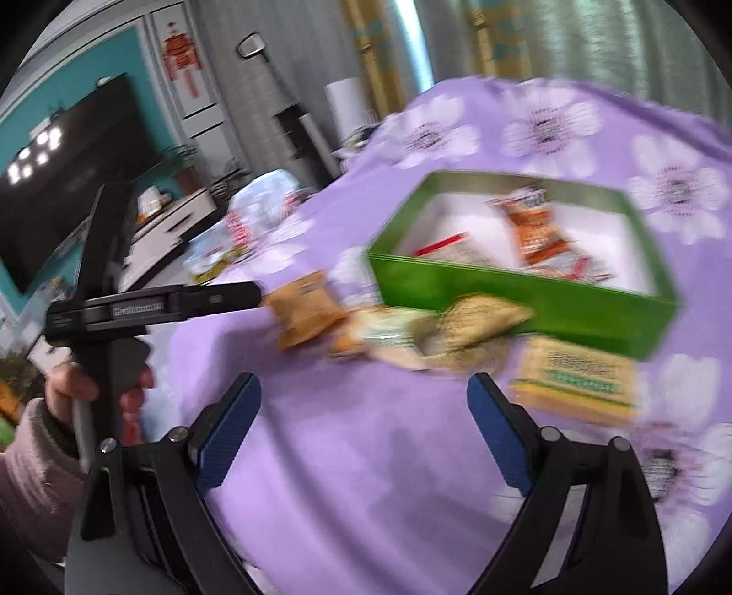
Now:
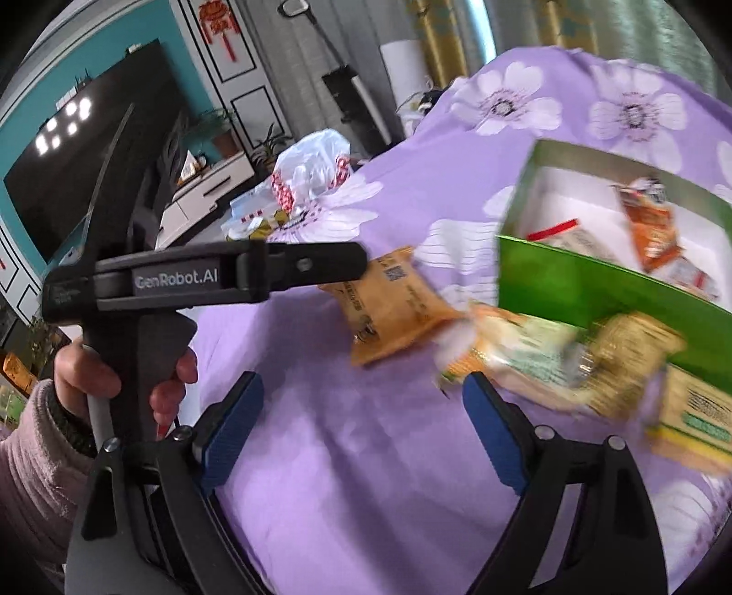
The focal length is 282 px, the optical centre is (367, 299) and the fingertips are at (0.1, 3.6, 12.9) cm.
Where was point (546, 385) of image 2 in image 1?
[401, 353]
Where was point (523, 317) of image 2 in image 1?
[390, 309]
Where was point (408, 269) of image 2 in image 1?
[317, 286]
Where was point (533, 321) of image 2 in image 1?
[399, 310]
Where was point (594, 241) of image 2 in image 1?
[477, 248]
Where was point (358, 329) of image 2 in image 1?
[280, 328]
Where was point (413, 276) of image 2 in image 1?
[320, 290]
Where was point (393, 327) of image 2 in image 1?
[302, 324]
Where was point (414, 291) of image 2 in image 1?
[317, 300]
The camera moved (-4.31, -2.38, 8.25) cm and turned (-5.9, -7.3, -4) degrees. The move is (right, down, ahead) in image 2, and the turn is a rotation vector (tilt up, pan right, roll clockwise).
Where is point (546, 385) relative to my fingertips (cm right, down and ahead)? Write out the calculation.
In image 1: (401, 353)
Lens distortion: too large to triangulate
Depth ≈ 11.3 cm
Right of the camera ≈ 8.7 cm
Down from the camera ≈ 4.2 cm
From the fingertips = (right, down, depth) − fingertips = (8.7, 4.2, 11.3) − (0.1, 3.6, 12.9) = (8.6, 0.6, -1.6) cm
If I closed now, would that point be between the fingertips? no
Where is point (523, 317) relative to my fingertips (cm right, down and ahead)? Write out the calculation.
In image 1: (390, 309)
Lens distortion: too large to triangulate
Depth ≈ 14.4 cm
Right of the camera ≈ 8.9 cm
Down from the camera ≈ 1.1 cm
From the fingertips = (right, down, depth) − fingertips = (8.9, 1.1, 14.4) − (0.1, 3.6, 12.9) = (8.8, -2.5, 1.5) cm
If I closed now, would that point be between the fingertips? no
